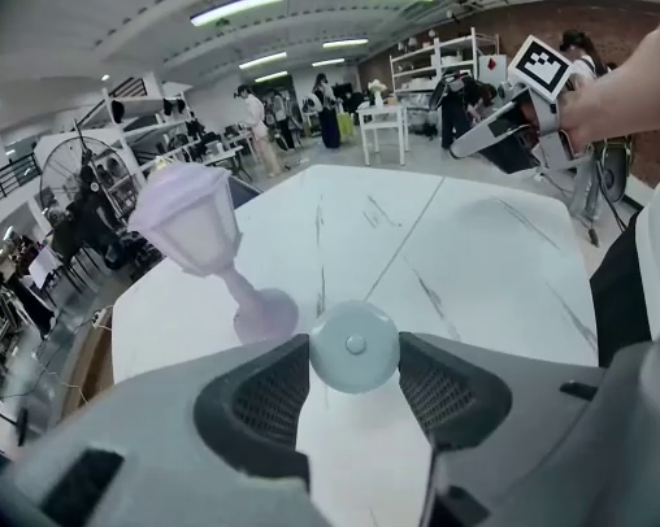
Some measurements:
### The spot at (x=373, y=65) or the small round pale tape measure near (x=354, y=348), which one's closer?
the small round pale tape measure near (x=354, y=348)

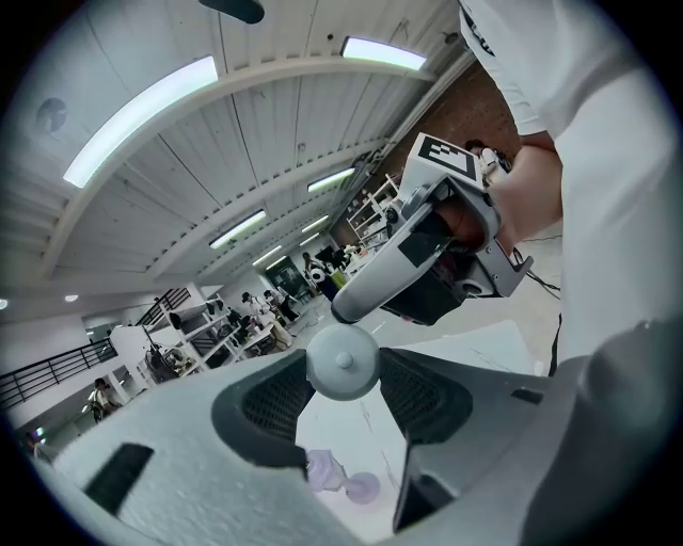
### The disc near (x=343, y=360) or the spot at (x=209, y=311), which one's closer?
the disc near (x=343, y=360)

